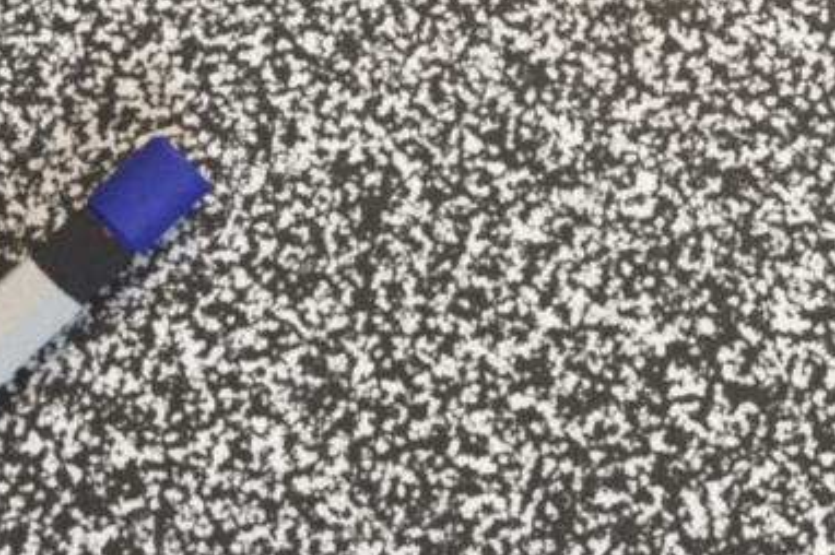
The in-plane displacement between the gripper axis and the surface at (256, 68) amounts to 1 inch to the left and 1 inch up.
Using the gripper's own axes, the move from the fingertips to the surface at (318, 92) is 0 inches to the left, 1 inch up and 2 inches forward.
